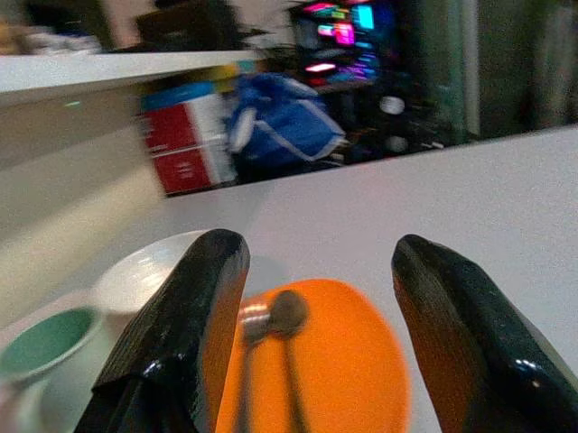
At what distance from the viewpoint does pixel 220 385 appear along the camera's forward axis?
0.246ft

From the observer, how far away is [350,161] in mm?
926

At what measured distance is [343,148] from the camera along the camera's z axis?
908 mm

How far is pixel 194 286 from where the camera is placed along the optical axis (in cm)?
7.0

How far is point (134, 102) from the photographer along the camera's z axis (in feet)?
2.680

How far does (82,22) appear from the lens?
78.9cm

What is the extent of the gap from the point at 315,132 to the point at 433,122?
38.4 centimetres

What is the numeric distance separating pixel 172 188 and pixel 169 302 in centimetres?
84.8

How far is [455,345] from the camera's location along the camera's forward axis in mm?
68

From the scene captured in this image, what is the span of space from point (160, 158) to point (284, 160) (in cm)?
28.5

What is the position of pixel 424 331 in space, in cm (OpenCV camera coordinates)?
(3.0, 2.6, 8.3)

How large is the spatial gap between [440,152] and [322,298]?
45.3 cm

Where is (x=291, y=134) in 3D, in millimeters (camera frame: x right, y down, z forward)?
(-2, -189, 857)

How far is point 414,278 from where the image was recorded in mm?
89

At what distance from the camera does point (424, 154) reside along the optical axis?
68.6 centimetres

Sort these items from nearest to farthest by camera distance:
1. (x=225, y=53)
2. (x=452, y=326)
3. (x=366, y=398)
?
1. (x=452, y=326)
2. (x=366, y=398)
3. (x=225, y=53)

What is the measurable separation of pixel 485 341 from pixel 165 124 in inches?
33.39

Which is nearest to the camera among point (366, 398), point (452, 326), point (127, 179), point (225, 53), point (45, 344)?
point (452, 326)

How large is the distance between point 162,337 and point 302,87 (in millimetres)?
896

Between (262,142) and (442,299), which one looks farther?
(262,142)

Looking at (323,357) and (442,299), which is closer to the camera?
(442,299)

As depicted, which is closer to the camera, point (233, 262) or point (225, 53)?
point (233, 262)

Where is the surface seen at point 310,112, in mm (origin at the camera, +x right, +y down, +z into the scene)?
(43, -246, 872)
